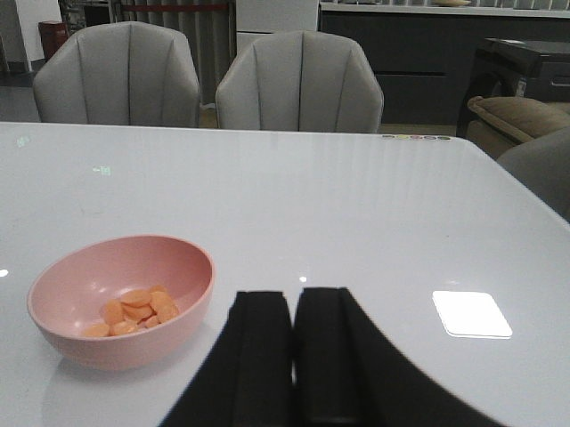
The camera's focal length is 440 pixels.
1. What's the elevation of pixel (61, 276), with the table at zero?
about 5.3cm
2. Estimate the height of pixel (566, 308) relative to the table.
about 0.0cm
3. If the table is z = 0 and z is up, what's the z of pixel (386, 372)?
about 19.8cm
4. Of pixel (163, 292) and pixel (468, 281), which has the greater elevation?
pixel (163, 292)
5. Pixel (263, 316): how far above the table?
about 19.1cm
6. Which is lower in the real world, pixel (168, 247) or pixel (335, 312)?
pixel (168, 247)
